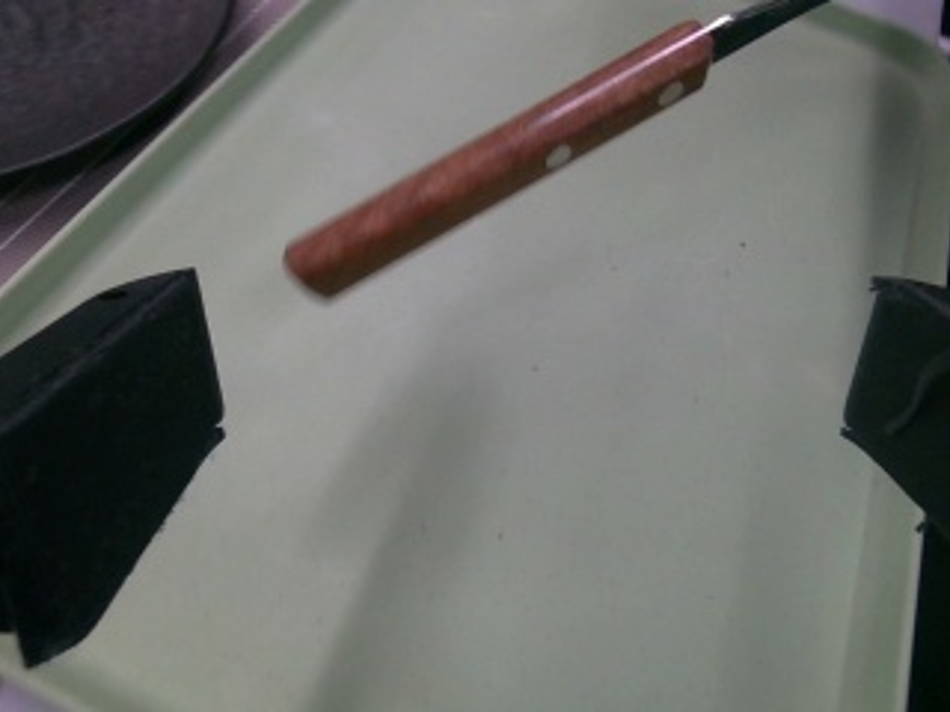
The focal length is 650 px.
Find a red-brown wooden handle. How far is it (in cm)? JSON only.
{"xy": [618, 96], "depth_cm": 13.1}
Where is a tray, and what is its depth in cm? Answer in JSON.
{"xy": [535, 508], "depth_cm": 18.4}
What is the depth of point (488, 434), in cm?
19.2
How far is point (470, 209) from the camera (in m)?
0.14
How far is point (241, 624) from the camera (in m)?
0.16
